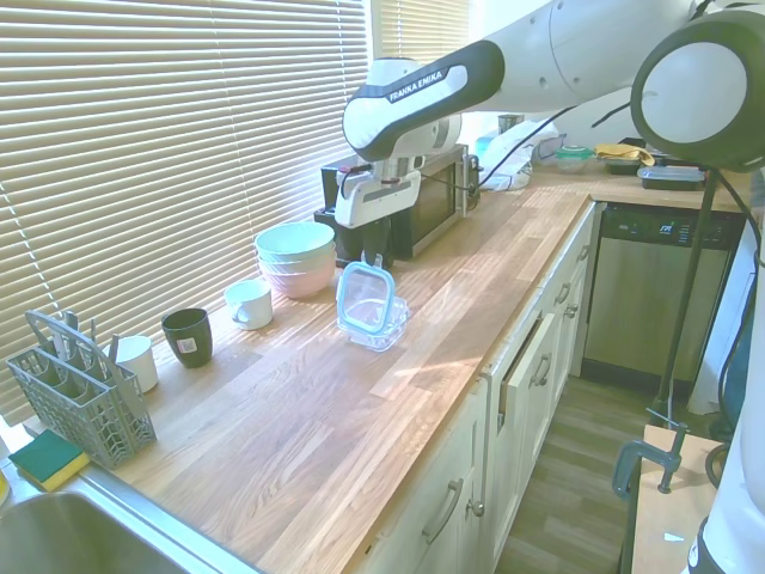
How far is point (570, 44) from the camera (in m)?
0.437
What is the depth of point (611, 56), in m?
0.423
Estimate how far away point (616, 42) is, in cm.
41.2
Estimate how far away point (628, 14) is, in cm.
39.7
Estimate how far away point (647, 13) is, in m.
0.389
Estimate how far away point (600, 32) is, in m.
0.415
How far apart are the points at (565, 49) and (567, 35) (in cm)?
1.2
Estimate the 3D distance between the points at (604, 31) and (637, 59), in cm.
3.9
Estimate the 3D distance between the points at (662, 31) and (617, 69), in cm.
4.6
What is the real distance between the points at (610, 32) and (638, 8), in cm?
2.6
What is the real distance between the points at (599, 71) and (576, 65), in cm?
2.1
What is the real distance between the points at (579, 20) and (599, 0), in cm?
2.1
